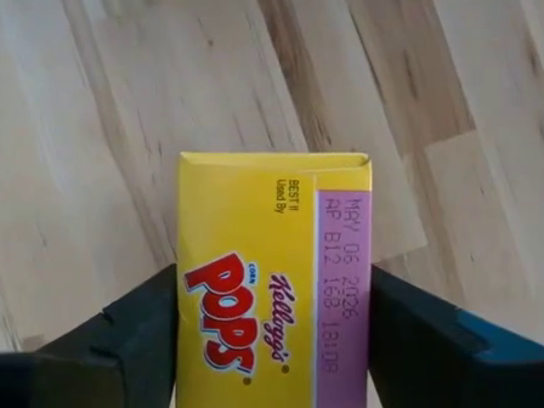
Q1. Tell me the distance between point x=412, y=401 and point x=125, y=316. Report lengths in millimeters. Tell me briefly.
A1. The distance separating point x=412, y=401 and point x=125, y=316 is roughly 56 mm.

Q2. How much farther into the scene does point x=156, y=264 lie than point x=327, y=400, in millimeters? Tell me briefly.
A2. Seen from the camera, point x=156, y=264 lies further off than point x=327, y=400 by about 115 mm.

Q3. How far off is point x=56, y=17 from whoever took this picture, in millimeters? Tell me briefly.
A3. Seen from the camera, point x=56, y=17 lies at a depth of 196 mm.

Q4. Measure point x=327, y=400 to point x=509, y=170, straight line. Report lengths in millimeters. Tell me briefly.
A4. Straight-line distance, point x=327, y=400 to point x=509, y=170: 184 mm.

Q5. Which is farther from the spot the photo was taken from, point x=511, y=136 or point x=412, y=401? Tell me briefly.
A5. Looking at point x=511, y=136 and point x=412, y=401, the one further back is point x=511, y=136.

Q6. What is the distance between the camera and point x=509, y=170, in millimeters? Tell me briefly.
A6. The camera sees point x=509, y=170 at a depth of 217 mm.

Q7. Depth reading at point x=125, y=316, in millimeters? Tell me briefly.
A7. In camera coordinates, point x=125, y=316 has a depth of 68 mm.

